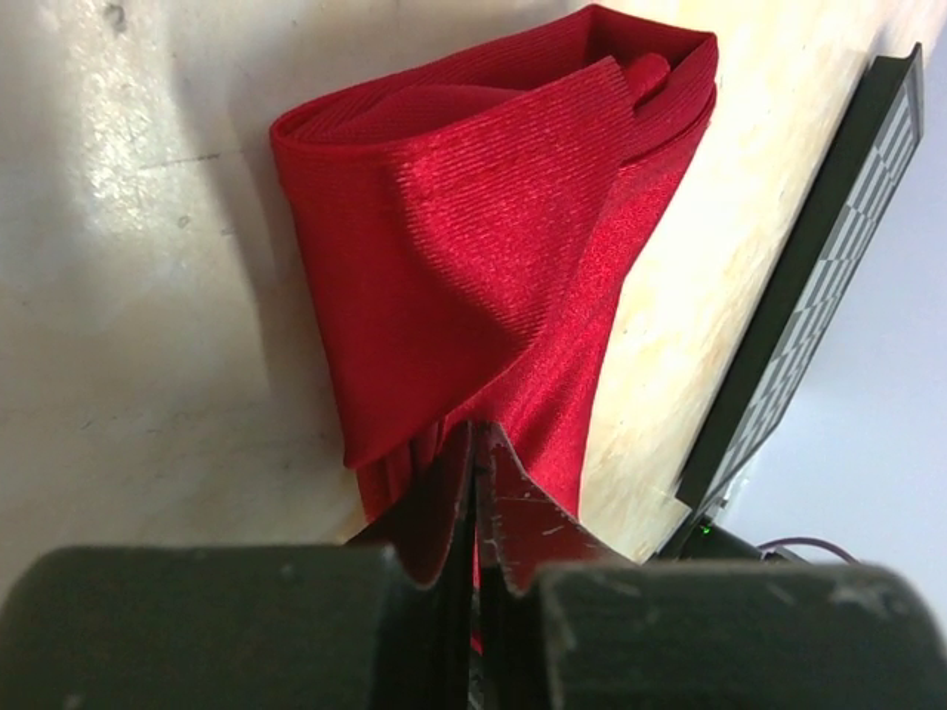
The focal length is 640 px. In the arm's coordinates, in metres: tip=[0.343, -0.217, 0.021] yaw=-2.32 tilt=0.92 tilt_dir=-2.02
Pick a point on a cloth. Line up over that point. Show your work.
Cloth: pixel (481, 170)
Going straight down, the gripper lands at: (451, 423)
Error right in the image: about -0.021 m, after correcting for the viewing angle (in raw pixels, the point is right of the landing spot)
Error up in the image: about 0.074 m
Image right, in the arm's axes = (cos(yaw), sin(yaw)) = (cos(-2.32), sin(-2.32)) = (-0.681, -0.732)
Image up, in the arm's axes = (-sin(yaw), cos(yaw)) = (0.732, -0.681)
Move = error right * image right + error up * image up = -0.021 * (-0.681, -0.732) + 0.074 * (0.732, -0.681) = (0.068, -0.035) m
New position = tip + move = (0.343, -0.217) + (0.068, -0.035) = (0.411, -0.252) m
Length of the move = sqrt(0.068^2 + (-0.035)^2) = 0.076 m
Lined up before the move (within 0.02 m)? 0.076 >= 0.02, so no
